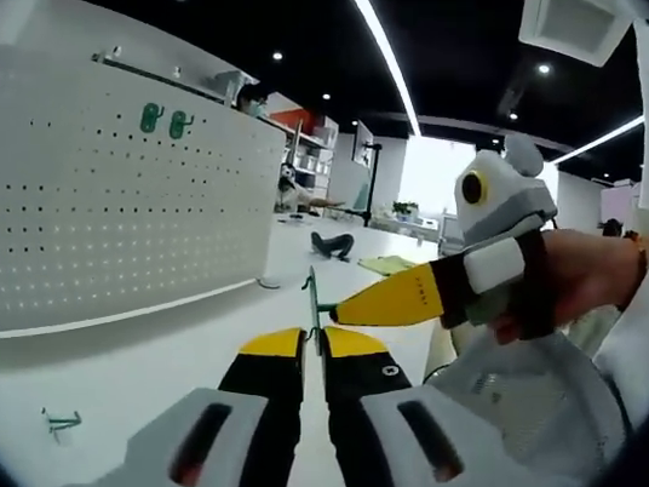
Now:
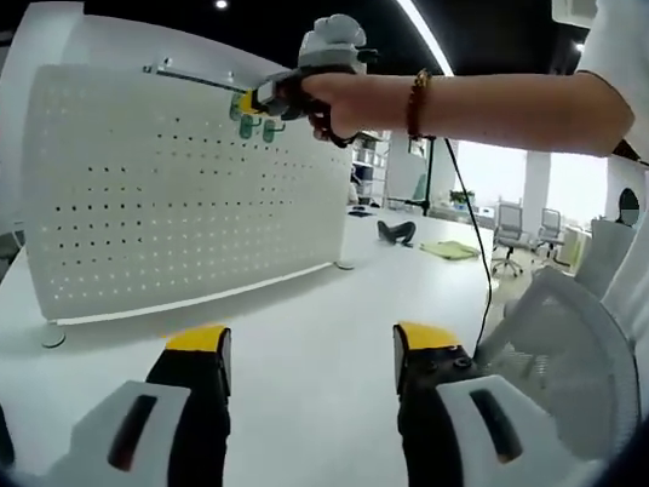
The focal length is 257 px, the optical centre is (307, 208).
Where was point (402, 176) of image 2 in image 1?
[344, 184]
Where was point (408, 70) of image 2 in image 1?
[360, 80]
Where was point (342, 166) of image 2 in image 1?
[270, 171]
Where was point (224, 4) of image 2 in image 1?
out of view
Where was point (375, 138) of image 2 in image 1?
[320, 146]
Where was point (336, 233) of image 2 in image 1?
[261, 245]
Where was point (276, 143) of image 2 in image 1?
[189, 139]
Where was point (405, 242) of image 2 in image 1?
[341, 256]
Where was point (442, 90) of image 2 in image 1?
moved
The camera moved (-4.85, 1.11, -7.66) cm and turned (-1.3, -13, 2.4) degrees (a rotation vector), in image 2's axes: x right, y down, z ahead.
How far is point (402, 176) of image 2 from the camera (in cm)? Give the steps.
In image 1: (344, 184)
Lens distortion: small
Without the rotation = (344, 184) rotated by (1.3, 13, -2.4) degrees = (406, 174)
Parallax in x = 406 − 402 = 4 px, too small to triangulate
Depth by eye ≈ 517.7 cm
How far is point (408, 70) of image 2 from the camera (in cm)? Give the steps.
In image 1: (360, 80)
Lens distortion: too large to triangulate
Depth by eye ≈ 363.8 cm
